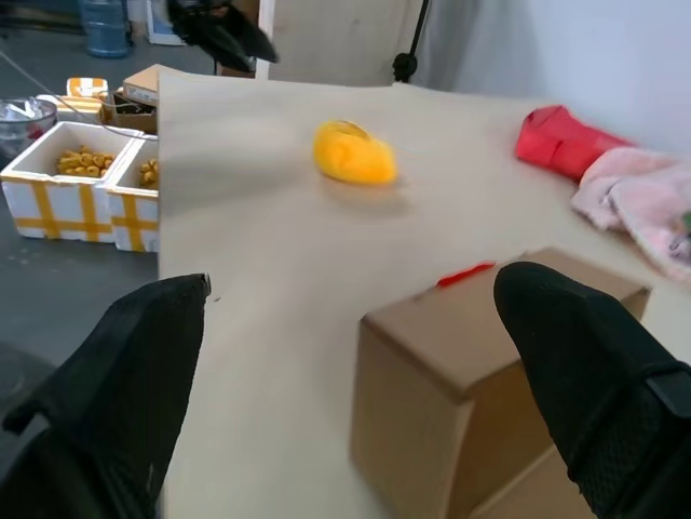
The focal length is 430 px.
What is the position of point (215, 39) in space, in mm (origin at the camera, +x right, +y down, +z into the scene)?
(-123, -215, 420)

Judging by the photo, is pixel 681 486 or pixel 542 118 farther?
pixel 542 118

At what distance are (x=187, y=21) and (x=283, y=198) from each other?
0.646 feet

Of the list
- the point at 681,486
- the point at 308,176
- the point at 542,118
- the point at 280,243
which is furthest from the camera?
the point at 542,118

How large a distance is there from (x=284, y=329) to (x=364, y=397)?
0.101 m

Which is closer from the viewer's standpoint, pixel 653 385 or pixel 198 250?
pixel 653 385

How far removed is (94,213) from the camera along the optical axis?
124.6cm

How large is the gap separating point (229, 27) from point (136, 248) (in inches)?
41.03

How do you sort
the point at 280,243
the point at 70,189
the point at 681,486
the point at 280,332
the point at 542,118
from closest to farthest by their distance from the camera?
1. the point at 681,486
2. the point at 280,332
3. the point at 280,243
4. the point at 542,118
5. the point at 70,189

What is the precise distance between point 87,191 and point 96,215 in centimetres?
8.0

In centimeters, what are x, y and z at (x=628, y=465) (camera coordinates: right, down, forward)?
(4.2, 3.1, 6.1)

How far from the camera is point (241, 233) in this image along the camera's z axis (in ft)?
1.160

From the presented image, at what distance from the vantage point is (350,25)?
0.977 m

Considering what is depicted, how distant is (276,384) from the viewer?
24.0cm

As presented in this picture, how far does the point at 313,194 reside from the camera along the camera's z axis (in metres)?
0.424

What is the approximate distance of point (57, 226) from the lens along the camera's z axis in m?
1.269

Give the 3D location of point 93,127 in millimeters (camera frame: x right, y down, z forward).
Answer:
(-832, -435, 1429)

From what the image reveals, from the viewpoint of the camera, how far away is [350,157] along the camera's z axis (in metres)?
0.435

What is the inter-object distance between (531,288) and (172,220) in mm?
320

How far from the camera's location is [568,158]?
0.576m

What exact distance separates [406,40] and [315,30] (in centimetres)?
25.6

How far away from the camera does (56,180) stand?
1.186 meters

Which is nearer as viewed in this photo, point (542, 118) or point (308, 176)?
point (308, 176)
